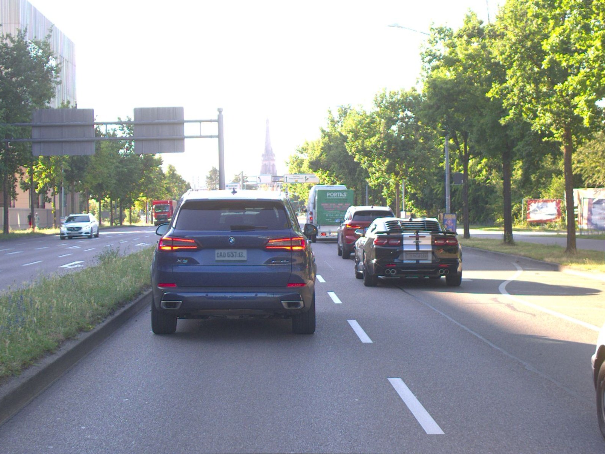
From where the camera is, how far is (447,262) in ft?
78.3

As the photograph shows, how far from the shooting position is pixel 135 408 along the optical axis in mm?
10050

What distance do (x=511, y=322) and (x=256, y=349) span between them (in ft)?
15.5

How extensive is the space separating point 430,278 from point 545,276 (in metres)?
5.18

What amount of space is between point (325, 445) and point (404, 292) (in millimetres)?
15283

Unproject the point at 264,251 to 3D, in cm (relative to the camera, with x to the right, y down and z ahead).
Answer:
(-42, 27, 1434)

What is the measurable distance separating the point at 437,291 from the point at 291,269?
9.96 meters

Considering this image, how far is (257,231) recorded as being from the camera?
47.0 ft

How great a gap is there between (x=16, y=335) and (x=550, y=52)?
82.3 feet

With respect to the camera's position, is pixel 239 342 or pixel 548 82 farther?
pixel 548 82

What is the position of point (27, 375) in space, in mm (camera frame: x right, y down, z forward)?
(-2251, 1207, 10570)

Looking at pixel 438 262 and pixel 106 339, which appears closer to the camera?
pixel 106 339

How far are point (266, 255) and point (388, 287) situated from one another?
35.5 ft

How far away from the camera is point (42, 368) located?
36.3ft

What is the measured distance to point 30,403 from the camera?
9887mm

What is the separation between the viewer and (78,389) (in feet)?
36.3

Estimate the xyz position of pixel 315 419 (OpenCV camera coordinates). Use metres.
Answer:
(0.10, 1.42, 9.62)

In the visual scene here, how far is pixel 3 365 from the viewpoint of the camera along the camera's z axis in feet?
35.9

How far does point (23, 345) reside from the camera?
11924mm

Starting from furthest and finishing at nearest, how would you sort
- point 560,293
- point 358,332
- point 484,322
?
point 560,293
point 484,322
point 358,332

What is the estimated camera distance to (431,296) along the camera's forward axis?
22602 millimetres

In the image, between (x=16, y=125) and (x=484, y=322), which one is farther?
(x=16, y=125)

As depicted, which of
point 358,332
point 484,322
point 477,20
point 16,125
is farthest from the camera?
point 16,125
